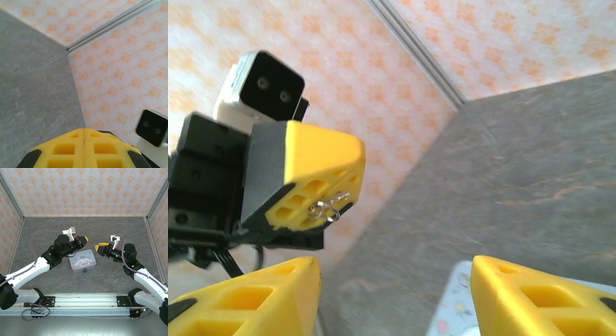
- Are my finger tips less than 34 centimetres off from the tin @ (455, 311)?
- yes
